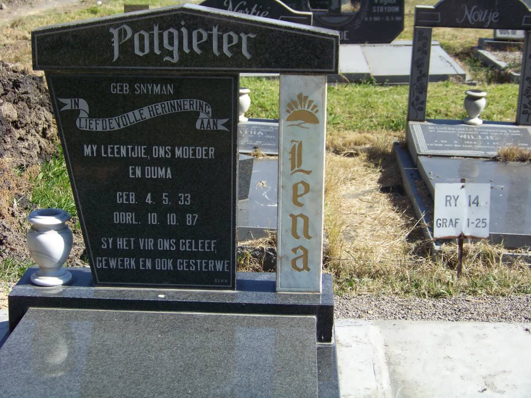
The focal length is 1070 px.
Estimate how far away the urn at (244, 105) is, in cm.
620.0
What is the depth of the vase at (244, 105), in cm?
620.0
